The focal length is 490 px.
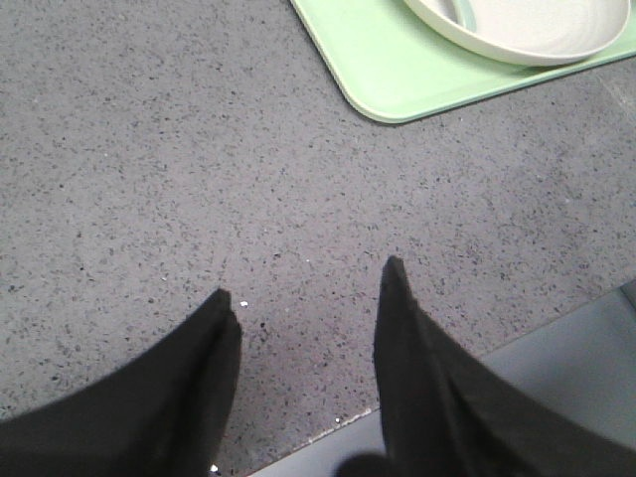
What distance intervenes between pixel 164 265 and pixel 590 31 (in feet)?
1.296

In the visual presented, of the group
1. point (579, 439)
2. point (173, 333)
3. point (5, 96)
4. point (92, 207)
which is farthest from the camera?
point (5, 96)

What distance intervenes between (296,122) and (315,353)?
15.4cm

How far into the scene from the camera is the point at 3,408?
225mm

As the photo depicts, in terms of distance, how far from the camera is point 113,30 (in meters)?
0.336

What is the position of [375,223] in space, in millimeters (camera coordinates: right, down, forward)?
(35, 4, 306)

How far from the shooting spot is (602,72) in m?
0.412

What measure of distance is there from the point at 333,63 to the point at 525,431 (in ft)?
1.018

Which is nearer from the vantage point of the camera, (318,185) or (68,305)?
(68,305)

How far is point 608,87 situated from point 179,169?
0.349 meters

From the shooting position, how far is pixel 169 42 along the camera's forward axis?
34.1cm

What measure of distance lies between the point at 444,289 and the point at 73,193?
223mm

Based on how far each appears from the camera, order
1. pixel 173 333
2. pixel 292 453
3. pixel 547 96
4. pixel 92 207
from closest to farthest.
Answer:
1. pixel 173 333
2. pixel 292 453
3. pixel 92 207
4. pixel 547 96

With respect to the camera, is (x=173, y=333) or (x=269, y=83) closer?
(x=173, y=333)

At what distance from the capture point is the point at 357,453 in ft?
0.794

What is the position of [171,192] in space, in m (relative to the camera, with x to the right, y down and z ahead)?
(-0.087, -0.014, 0.290)

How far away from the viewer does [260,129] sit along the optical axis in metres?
0.322

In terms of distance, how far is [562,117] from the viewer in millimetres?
378

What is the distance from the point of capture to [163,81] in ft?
1.064

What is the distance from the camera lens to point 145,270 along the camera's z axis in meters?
0.266

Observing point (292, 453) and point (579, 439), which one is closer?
point (579, 439)

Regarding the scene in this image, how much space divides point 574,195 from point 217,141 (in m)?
0.250

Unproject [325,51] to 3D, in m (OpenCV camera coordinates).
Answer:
(0.005, -0.118, 0.349)
